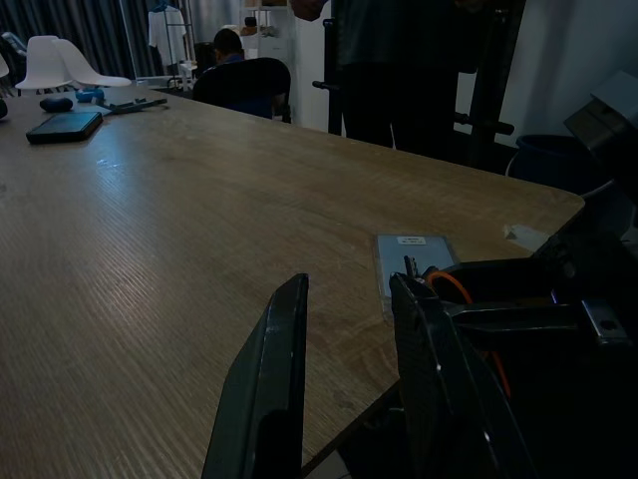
the depth at the pouch near (393, 253)?
A. 69.9 centimeters
B. 32.3 centimeters
Answer: B.
Tell me how far into the scene the spot at pixel (474, 404) sits, measured from the camera.
A. 12.4 centimeters
B. 6.6 centimeters
Answer: B.
Estimate the distance from the camera to the spot at pixel (287, 297).
A. 47.7 centimeters
B. 16.0 centimeters
C. 9.3 centimeters
D. 27.6 centimeters
Answer: C.
